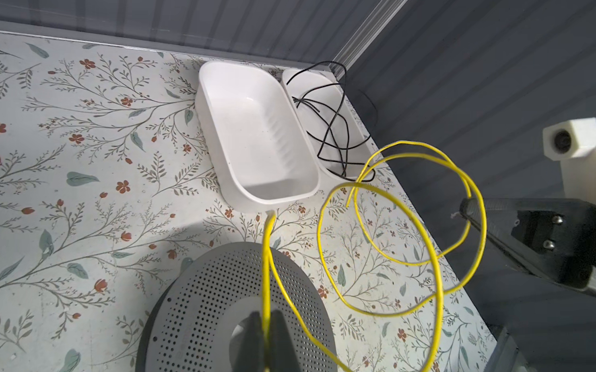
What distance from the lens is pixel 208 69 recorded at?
0.41m

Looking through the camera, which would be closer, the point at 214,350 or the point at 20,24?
the point at 214,350

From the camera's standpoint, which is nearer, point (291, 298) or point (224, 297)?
point (224, 297)

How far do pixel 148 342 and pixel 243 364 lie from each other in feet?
0.66

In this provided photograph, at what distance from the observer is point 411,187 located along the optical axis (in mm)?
760

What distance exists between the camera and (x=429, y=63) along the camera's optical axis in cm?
67.9

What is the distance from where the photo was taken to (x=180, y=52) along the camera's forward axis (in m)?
0.49

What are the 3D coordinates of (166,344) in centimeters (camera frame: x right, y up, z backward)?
(-11.2, -12.6, -22.3)

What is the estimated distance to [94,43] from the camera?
0.38 m

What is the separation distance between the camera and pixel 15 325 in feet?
0.70

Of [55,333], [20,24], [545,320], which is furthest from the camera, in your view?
[545,320]

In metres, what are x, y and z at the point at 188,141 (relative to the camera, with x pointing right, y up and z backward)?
(-0.171, 0.065, -0.400)

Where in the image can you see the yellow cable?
(267, 264)

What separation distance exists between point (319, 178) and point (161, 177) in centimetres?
23.7

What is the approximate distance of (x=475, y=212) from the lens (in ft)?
0.90

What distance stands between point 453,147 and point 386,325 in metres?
0.42

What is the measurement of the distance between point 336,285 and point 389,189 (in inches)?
12.02

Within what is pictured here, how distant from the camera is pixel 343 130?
23.73 inches
